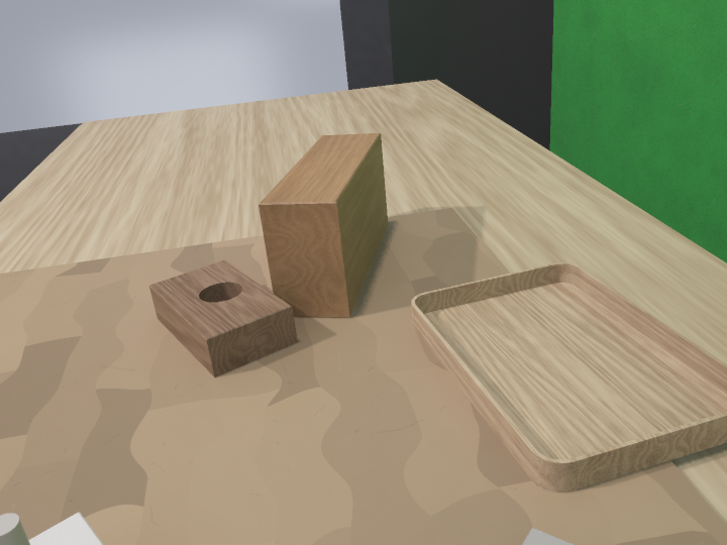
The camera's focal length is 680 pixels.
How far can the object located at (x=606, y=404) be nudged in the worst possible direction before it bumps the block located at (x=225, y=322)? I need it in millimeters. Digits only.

61

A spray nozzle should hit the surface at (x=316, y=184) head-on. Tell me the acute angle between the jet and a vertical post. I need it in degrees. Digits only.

0

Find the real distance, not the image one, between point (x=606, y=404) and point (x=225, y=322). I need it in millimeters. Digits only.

178

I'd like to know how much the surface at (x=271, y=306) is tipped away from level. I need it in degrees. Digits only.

0

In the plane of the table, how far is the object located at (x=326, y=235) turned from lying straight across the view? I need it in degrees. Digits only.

79

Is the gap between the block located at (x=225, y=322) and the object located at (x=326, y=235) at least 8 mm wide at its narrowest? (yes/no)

no

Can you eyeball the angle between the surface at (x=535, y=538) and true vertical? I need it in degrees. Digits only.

90

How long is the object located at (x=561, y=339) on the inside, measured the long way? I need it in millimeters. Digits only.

138

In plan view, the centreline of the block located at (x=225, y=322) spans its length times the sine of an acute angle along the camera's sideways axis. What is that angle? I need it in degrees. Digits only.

33

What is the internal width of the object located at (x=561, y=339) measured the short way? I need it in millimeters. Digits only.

94

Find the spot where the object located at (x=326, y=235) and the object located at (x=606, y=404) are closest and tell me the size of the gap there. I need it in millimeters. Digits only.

35

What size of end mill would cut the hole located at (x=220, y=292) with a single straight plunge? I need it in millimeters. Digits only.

23

